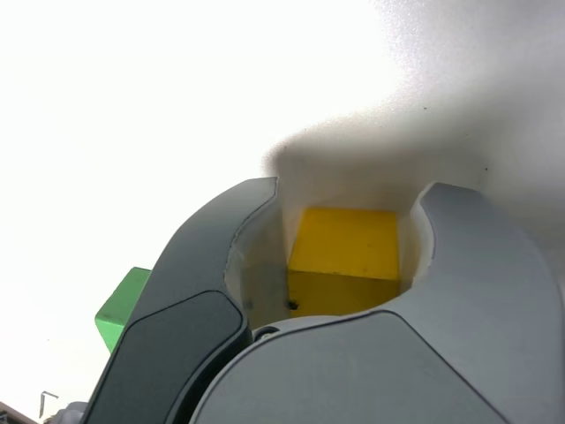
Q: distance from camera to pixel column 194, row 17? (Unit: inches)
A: 4.8 in
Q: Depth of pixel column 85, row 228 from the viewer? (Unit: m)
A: 0.205 m
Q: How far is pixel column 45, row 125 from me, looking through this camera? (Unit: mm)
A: 166 mm
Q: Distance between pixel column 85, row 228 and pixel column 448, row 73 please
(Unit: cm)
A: 20.3 cm
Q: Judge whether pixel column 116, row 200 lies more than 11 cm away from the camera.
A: Yep
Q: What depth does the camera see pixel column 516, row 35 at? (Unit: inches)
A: 4.1 in
